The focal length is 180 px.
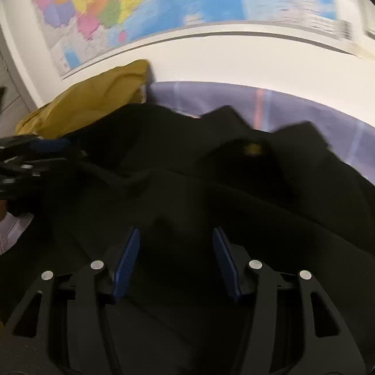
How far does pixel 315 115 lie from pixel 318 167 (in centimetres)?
10.7

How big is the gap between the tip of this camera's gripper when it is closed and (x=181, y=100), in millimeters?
260

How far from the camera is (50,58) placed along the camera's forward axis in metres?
0.42

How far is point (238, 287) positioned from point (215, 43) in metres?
0.29

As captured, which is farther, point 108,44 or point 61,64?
point 61,64

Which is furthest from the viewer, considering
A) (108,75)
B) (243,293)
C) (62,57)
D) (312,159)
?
(62,57)

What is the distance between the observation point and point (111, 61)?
323 mm

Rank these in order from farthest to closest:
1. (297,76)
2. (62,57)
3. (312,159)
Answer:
(62,57) → (297,76) → (312,159)

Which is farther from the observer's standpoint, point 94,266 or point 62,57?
point 62,57

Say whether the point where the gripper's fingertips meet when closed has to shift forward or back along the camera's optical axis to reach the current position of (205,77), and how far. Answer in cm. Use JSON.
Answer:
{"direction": "forward", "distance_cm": 13.0}

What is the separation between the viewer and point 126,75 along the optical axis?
0.27 m

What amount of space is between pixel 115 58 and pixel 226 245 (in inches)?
17.43

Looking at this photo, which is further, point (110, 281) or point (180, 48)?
point (180, 48)

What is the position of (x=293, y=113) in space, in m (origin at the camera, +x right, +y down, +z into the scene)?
(0.151, -0.104, 0.204)

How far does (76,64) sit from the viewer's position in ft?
1.28

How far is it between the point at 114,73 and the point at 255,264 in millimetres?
369

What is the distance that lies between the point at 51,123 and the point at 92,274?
0.932ft

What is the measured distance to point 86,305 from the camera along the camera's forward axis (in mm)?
47

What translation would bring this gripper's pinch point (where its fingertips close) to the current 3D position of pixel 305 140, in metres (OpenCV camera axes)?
(0.129, -0.084, 0.020)

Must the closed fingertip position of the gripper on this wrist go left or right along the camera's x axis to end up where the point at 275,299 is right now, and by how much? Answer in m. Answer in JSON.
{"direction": "right", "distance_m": 0.043}

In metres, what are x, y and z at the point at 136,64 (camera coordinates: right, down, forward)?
(-0.095, -0.242, 0.280)

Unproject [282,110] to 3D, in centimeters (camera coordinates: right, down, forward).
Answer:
(13.7, -10.9, 21.1)

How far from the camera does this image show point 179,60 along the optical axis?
25.3cm

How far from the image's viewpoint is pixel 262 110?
9.00 inches

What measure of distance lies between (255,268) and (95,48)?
530mm

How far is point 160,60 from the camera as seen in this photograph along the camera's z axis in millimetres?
270

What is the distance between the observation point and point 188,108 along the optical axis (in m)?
0.30
